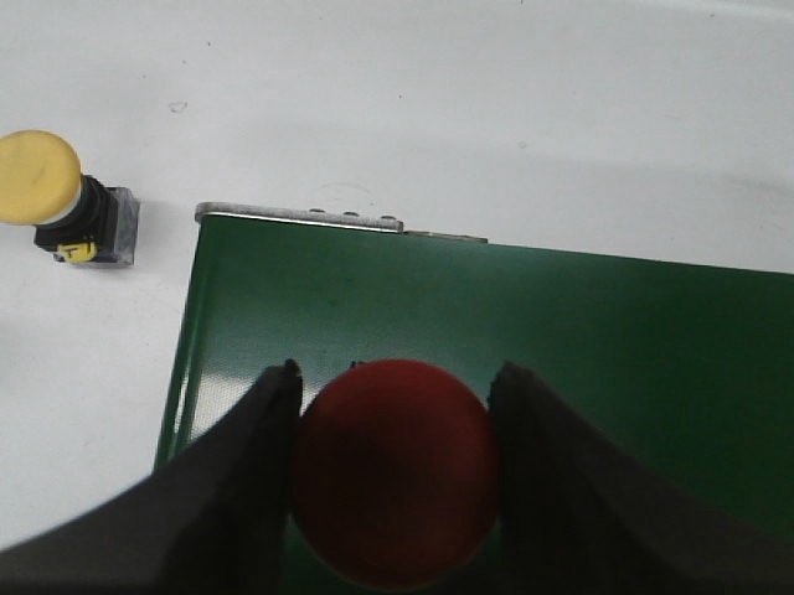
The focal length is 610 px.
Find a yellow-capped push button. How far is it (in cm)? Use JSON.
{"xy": [40, 166], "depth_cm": 22.9}
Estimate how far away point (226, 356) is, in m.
0.22
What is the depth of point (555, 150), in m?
0.32
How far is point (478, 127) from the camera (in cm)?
32.4
